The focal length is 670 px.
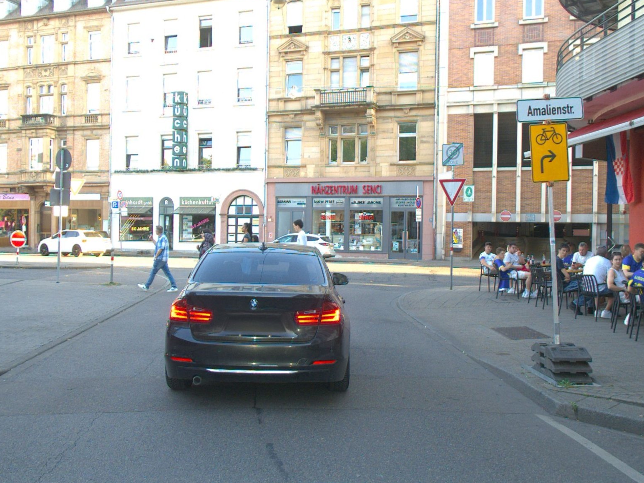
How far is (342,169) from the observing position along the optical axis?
40.8 meters

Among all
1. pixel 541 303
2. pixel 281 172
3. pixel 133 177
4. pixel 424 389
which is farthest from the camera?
pixel 133 177

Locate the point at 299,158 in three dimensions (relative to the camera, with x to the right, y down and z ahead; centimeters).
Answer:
(-148, -524, 4471)

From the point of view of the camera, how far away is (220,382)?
5.68 m

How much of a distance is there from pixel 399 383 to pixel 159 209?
39.9m

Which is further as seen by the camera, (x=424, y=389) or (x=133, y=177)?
(x=133, y=177)

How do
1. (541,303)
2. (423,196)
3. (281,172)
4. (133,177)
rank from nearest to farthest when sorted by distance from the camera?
(541,303) → (423,196) → (281,172) → (133,177)

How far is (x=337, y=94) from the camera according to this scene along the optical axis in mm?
39983

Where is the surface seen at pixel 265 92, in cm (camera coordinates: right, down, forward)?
(-361, -897, 4246)

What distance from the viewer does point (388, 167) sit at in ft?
131

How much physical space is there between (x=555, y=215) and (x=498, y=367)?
3064cm

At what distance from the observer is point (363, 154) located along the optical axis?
152 ft

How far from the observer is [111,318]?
12.5 metres

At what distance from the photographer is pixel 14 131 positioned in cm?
4894

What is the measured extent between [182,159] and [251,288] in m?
38.8

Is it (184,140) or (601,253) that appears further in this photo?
(184,140)

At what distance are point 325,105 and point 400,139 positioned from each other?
7.49 meters

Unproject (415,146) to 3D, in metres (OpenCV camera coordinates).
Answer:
(6.48, -6.32, 46.84)

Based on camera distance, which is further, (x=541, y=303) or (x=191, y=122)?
(x=191, y=122)

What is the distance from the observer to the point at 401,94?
39536mm

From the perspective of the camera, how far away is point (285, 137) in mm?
42265

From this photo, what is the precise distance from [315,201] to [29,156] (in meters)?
21.6

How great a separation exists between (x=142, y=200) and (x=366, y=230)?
1541cm
